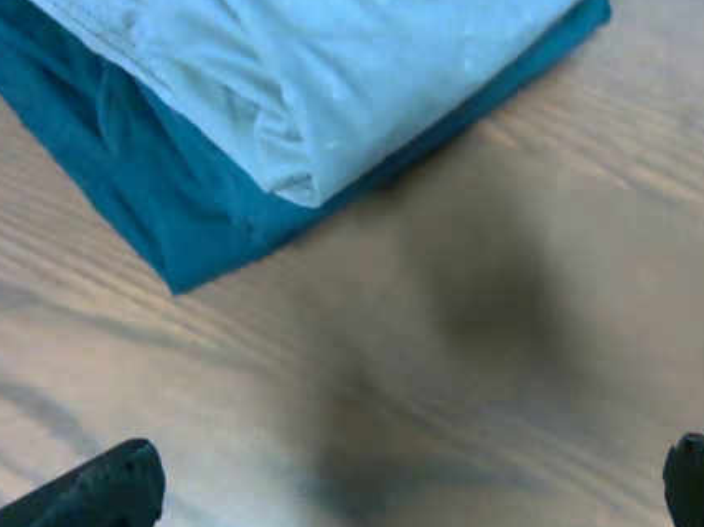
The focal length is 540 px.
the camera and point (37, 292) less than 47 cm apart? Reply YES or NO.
YES
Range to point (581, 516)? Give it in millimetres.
228 mm
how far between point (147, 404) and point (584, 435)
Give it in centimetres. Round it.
21 cm
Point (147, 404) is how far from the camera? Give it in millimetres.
256 mm
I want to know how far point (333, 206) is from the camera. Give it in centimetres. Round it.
27 cm
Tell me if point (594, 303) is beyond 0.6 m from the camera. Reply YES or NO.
NO
